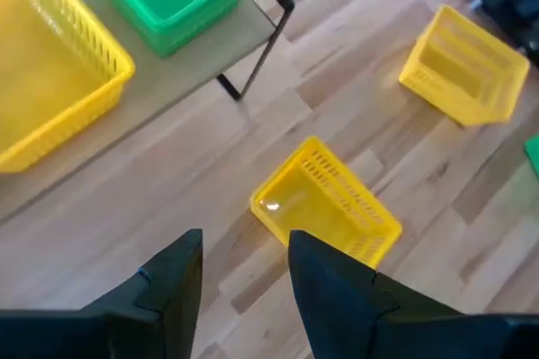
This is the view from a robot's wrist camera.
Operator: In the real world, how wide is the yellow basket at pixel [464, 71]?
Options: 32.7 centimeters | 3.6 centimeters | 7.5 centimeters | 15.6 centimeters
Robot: 15.6 centimeters
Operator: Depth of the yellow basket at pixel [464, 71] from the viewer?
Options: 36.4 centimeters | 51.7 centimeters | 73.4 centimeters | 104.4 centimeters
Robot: 51.7 centimeters
